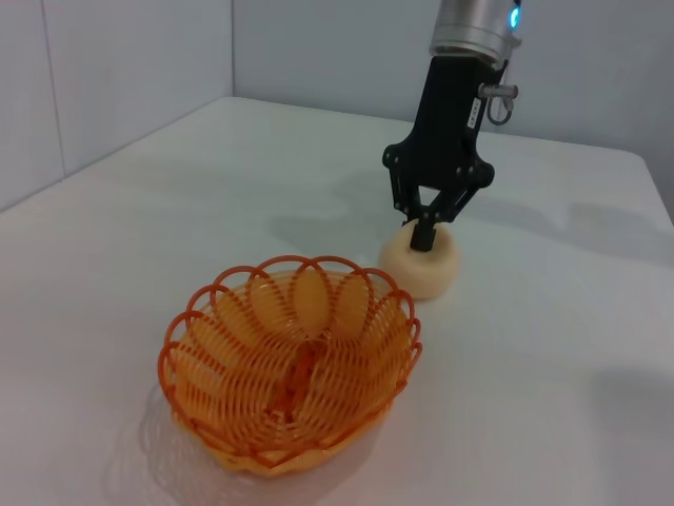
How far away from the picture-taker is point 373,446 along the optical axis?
0.336 meters

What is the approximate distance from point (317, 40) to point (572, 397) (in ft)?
2.008

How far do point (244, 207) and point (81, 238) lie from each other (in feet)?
0.469

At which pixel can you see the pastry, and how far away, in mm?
[421, 265], 442 mm

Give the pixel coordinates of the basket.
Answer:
(290, 364)

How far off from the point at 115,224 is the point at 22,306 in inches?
5.07

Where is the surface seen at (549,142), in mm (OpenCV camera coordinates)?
(280, -144, 824)

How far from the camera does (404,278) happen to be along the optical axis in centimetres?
44.1

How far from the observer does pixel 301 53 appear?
2.818ft

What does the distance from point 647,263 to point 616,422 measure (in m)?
0.224

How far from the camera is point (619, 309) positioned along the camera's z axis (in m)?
0.475

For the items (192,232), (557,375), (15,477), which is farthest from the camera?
(192,232)

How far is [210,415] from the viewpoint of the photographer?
0.316 metres

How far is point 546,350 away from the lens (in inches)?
16.63

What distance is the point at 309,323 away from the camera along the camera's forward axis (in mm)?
398

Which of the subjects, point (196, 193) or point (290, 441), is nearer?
point (290, 441)

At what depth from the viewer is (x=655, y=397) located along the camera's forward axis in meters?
0.388

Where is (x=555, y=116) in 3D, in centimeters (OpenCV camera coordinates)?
(28.7, -17.7, 82.3)

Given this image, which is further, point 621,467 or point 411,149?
point 411,149
